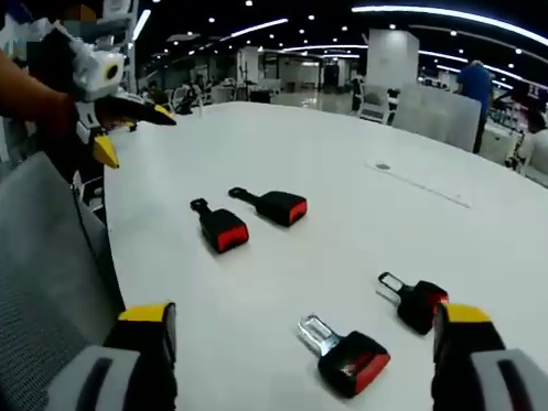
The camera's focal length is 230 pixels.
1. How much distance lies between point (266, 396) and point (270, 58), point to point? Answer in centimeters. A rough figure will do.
Roughly 693 cm
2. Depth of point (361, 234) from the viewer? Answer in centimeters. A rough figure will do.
Roughly 32 cm
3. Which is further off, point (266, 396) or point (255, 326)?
Point (255, 326)
